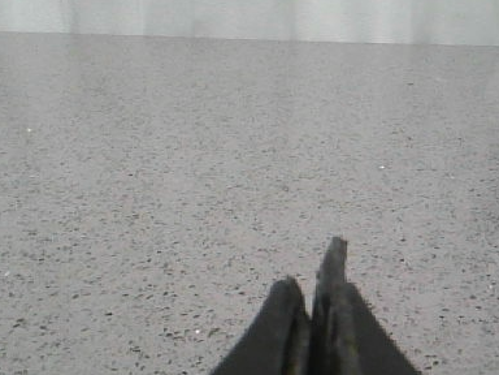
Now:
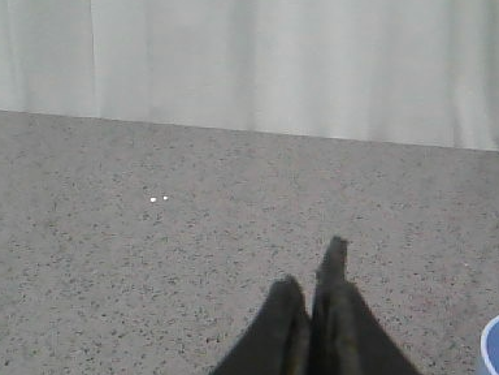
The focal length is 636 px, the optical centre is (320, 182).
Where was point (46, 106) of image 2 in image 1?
[91, 25]
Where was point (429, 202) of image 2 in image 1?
[481, 75]
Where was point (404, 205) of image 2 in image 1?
[456, 77]
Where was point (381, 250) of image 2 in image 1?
[436, 101]
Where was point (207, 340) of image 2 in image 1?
[263, 151]
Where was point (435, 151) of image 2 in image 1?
[483, 48]
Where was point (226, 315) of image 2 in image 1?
[281, 138]
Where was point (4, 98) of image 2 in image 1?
[51, 19]
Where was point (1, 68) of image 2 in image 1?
out of view
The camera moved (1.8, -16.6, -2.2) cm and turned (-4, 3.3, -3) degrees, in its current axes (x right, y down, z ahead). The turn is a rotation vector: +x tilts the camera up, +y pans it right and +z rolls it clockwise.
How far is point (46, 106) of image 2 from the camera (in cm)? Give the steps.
Same point in image 1: (91, 25)
Lens distortion: small
With the camera's turn undone = (91, 25) rotated by (4, -3.3, 3) degrees = (54, -41)
Parallax in y = -41 - 106 = -147 px
Pixels from centre = -41 - 182 = -223 px
Depth = (focal length * move down - pixels from centre * move ahead) / parallax = (636 * (-16.6) - (-223) * (-2.2)) / (-147) = (-10557.6 - 490.6) / (-147) = -11048.2 / (-147) = 75.2 cm
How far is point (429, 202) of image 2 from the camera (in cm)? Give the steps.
Same point in image 1: (481, 75)
Lens distortion: small
With the camera's turn undone = (481, 75) rotated by (4, -3.3, 3) degrees = (451, 38)
Parallax in y = 38 - 202 = -164 px
Pixels from centre = 38 - 182 = -144 px
Depth = (focal length * move down - pixels from centre * move ahead) / parallax = (636 * (-16.6) - (-144) * (-2.2)) / (-164) = (-10557.6 - 316.8) / (-164) = -10874.4 / (-164) = 66.3 cm
